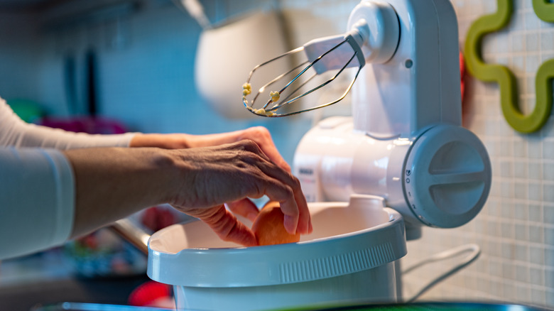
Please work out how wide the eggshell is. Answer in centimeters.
3.6 centimeters.
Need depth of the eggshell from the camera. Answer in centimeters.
71.6 centimeters.
